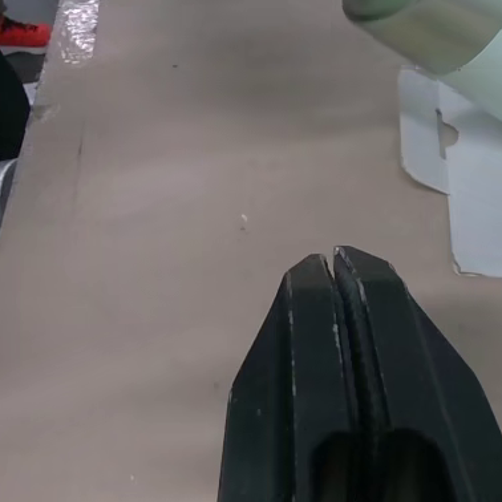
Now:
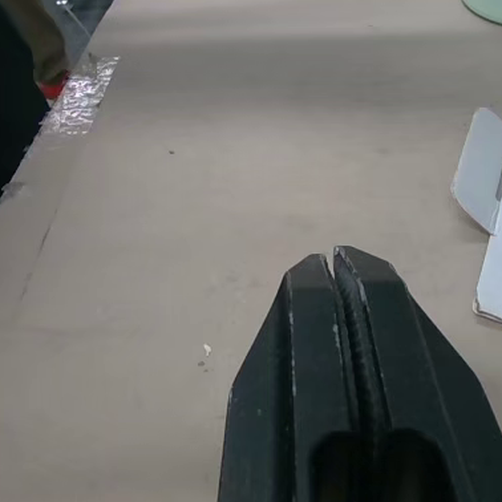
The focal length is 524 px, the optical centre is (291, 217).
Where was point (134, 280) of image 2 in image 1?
[171, 174]
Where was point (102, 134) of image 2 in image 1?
[107, 56]
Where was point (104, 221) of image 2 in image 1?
[130, 130]
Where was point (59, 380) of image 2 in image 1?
[127, 256]
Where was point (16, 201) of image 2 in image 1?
[44, 121]
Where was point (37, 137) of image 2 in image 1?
[46, 64]
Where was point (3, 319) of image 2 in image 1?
[64, 217]
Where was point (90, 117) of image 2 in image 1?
[90, 42]
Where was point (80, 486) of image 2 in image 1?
[168, 327]
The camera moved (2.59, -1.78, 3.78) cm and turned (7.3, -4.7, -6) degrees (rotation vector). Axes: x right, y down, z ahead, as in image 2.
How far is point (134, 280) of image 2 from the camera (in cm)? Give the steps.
Match in image 1: (171, 174)
Lens distortion: small
Corrected for the turn = (171, 174) rotated by (-7.3, 4.7, 6) degrees = (217, 231)
Shift in x = 217 - 134 = 83 px
Pixels from centre = 217 - 291 = -74 px
Depth = (focal length · move right - pixels from centre · move ahead) / shift = (524 · 2.59 - (-74) · 3.78) / 83 = (1357.16 - (-279.72)) / 83 = 1636.88 / 83 = 19.7 cm
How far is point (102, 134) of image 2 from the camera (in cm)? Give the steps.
Match in image 1: (107, 56)
Lens distortion: small
Corrected for the turn = (107, 56) rotated by (-7.3, 4.7, 6) degrees = (172, 114)
Shift in x = 172 - 102 = 70 px
Pixels from centre = 172 - 291 = -119 px
Depth = (focal length · move right - pixels from centre · move ahead) / shift = (524 · 2.59 - (-119) · 3.78) / 70 = (1357.16 - (-449.82)) / 70 = 1806.98 / 70 = 25.8 cm
